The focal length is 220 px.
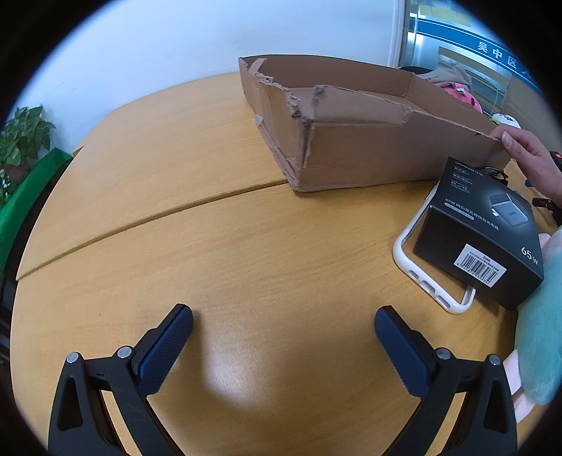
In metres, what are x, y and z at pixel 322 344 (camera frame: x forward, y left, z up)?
(0.102, -0.021, -0.054)

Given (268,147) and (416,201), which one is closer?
(416,201)

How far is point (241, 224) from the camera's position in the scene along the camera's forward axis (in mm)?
150

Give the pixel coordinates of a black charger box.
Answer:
(481, 239)

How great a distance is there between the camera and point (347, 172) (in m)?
0.153

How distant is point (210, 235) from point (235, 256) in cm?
2.6

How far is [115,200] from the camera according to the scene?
6.65 inches

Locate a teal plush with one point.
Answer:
(541, 326)

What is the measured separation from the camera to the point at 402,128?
120 millimetres

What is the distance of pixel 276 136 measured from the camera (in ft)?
0.581

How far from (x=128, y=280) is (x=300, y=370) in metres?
0.127

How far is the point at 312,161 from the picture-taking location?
13.7cm

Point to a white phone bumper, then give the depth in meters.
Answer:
(415, 274), 0.121 meters

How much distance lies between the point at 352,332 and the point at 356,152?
0.388 feet

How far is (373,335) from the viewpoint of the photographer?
104 mm

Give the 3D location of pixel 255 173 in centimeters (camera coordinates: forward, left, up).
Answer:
(18.2, 2.4, 5.9)

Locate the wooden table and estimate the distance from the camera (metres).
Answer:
[211,246], 0.139 metres

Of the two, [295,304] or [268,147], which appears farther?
[268,147]

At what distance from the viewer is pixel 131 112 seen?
15.53 inches

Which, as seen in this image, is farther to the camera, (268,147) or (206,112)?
(206,112)

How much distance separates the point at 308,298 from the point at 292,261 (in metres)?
0.026
